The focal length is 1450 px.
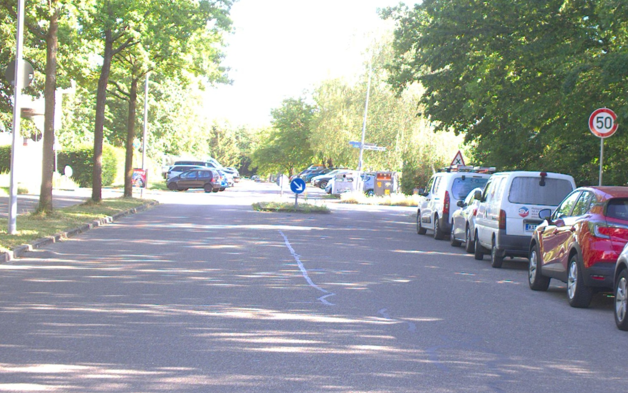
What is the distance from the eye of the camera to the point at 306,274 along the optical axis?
69.6 ft

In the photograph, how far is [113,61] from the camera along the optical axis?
58.2 meters

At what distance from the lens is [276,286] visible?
19179 mm

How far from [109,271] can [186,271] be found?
1154 millimetres

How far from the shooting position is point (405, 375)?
36.5 ft

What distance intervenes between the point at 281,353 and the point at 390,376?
1.59m

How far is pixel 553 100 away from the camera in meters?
34.0

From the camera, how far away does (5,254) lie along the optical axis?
22804 mm

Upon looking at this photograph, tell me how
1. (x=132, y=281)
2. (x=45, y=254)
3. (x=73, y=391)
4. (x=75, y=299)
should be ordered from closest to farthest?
(x=73, y=391)
(x=75, y=299)
(x=132, y=281)
(x=45, y=254)

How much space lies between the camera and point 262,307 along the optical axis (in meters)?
16.2

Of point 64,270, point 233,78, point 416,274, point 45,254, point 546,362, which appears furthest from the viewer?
point 233,78

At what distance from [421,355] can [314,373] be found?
1.54m

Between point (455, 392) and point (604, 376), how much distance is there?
6.15ft

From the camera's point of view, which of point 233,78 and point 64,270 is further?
point 233,78

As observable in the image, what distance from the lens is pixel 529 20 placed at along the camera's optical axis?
35457mm

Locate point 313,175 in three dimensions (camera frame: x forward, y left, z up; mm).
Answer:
(54129, 10, 792)

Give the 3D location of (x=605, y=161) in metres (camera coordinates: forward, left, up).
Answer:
(33.79, -6.83, 0.82)

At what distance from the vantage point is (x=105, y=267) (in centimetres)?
2213

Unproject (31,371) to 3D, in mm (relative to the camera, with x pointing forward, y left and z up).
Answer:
(10911, 2122, -1300)

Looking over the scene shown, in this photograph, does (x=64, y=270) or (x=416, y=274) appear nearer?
(x=64, y=270)

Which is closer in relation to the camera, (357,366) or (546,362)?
(357,366)

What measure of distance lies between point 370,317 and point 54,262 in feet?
30.1

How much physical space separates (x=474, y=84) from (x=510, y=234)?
21.4m
